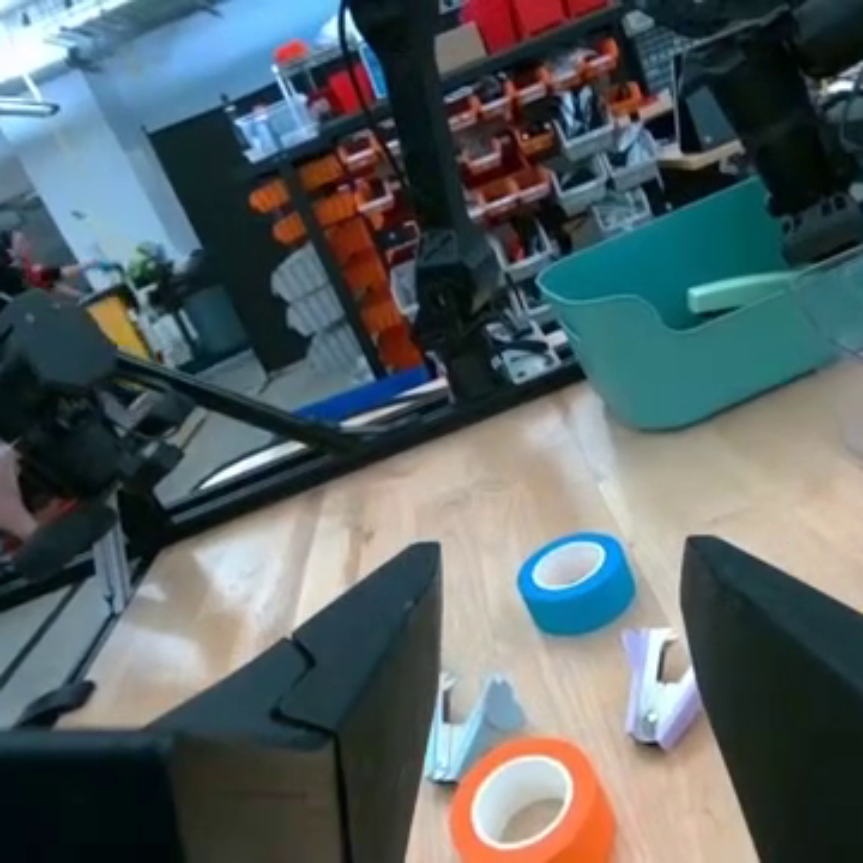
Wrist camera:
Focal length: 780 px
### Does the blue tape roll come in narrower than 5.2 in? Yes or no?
Yes.

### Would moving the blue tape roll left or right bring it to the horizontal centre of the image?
Left.

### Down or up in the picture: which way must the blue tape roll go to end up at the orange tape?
Down.

